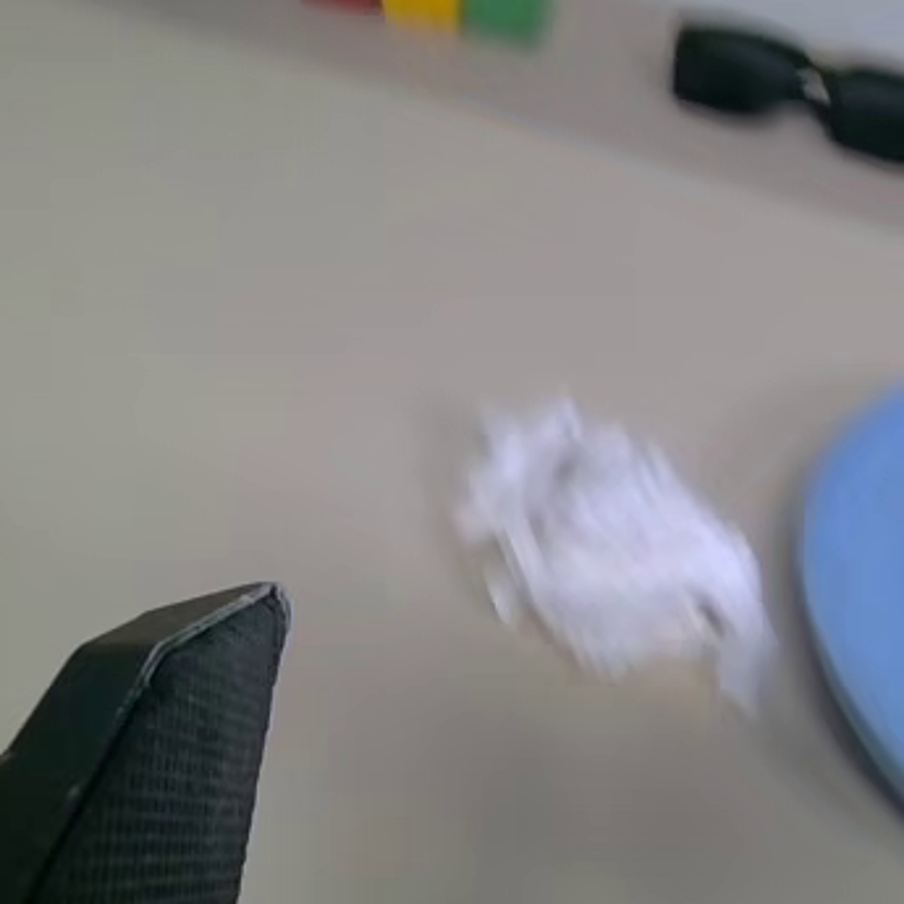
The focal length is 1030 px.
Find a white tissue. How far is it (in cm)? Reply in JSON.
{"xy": [614, 554], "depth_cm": 25.8}
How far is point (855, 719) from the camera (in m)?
0.239
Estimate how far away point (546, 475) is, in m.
0.285
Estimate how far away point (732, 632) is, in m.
0.261
